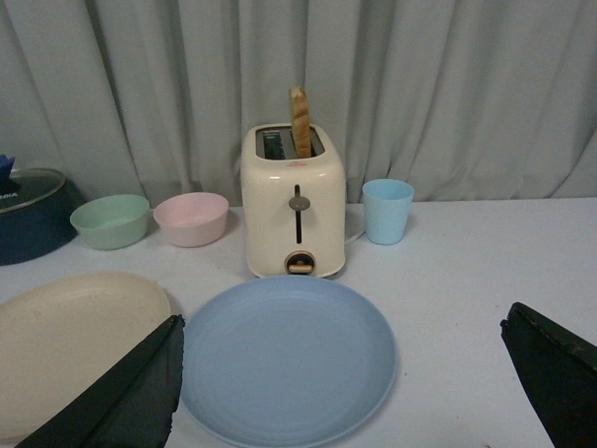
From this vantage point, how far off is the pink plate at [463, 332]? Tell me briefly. I don't see the pink plate anywhere in the frame.
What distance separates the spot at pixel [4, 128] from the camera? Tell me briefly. 62.4 centimetres, roughly.
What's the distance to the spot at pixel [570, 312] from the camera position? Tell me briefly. Estimated at 47.6 centimetres.
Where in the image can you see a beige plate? [60, 343]
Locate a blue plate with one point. [287, 357]
